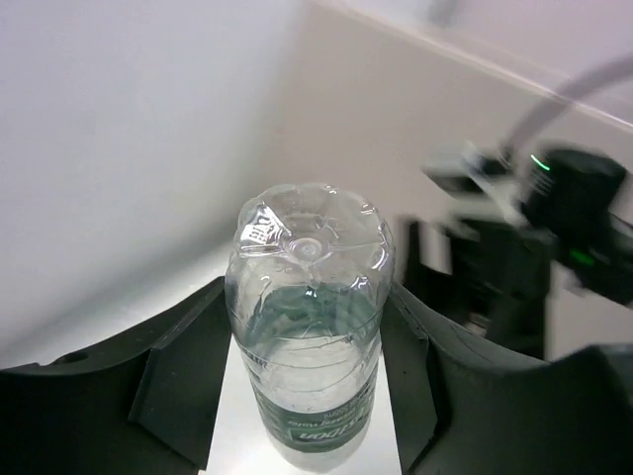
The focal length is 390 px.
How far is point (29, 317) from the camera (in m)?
0.564
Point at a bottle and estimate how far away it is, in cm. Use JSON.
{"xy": [309, 281], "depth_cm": 11.7}
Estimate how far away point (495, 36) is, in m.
0.727
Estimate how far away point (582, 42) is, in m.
0.666
